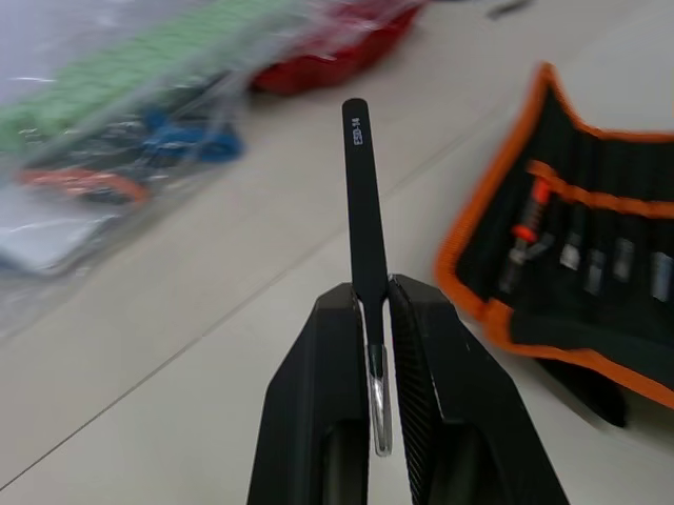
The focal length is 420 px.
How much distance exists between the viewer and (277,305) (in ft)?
0.818

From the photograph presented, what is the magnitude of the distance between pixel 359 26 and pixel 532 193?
0.224m

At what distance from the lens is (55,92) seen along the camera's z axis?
1.022ft

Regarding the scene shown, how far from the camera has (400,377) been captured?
8.3 cm

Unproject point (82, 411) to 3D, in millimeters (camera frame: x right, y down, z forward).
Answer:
(-143, 90, 231)

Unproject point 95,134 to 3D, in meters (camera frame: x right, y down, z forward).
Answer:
(-0.169, -0.082, 0.287)

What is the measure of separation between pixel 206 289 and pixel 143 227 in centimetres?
8.2

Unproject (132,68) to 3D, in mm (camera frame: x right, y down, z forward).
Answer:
(-159, -142, 319)

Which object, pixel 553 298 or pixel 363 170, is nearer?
pixel 363 170

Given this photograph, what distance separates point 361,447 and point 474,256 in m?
0.174

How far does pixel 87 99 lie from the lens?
30.1cm

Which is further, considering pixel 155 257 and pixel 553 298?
pixel 155 257

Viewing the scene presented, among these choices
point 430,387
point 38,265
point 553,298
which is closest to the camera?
point 430,387

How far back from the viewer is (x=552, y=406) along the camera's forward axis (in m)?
0.182

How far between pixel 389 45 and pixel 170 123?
202mm

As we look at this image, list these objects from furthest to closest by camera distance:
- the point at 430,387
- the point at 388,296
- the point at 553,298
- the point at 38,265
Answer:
the point at 38,265 > the point at 553,298 > the point at 388,296 > the point at 430,387

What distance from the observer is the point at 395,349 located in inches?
3.47

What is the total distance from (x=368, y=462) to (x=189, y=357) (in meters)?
0.201

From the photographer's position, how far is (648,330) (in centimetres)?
19.2

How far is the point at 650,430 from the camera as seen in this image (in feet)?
0.560

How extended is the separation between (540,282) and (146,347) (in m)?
0.228

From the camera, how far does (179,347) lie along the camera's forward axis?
24.5cm

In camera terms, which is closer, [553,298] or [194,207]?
[553,298]
